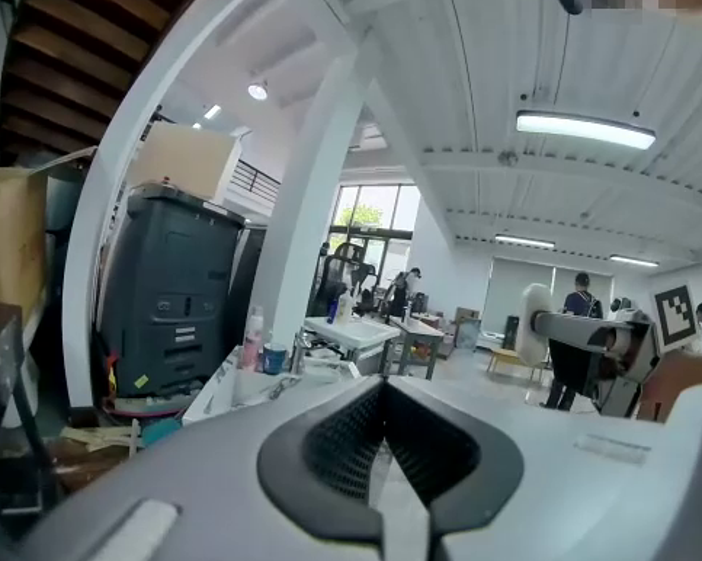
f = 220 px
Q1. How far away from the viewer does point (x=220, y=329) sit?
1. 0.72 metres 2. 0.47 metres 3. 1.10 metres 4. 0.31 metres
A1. 3

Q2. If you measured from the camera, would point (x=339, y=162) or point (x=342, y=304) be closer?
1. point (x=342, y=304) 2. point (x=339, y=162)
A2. 2

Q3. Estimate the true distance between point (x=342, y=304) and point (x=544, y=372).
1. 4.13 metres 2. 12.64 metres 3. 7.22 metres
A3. 1

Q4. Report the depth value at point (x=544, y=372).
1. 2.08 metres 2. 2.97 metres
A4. 2

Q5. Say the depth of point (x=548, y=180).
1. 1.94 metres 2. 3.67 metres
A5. 1

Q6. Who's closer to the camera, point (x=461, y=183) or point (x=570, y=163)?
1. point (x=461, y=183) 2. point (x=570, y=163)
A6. 2

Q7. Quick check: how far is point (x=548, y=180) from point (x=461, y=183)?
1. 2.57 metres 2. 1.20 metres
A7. 2

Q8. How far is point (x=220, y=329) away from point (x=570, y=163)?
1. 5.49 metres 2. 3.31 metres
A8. 2

